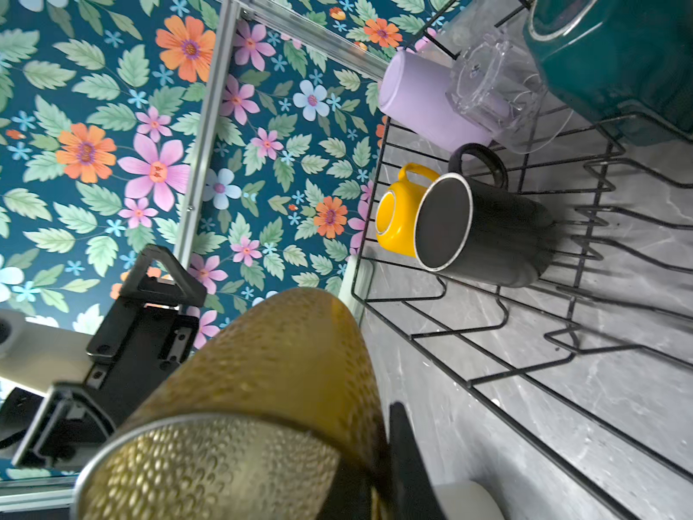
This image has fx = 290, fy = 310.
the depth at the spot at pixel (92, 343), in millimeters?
255 millimeters

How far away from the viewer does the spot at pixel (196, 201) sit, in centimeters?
67.3 centimeters

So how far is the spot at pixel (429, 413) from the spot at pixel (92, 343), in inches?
14.5 inches

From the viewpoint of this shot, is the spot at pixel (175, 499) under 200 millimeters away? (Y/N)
Y

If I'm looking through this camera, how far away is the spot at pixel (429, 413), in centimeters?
39.5 centimeters

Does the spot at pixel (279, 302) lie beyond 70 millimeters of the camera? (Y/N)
Y

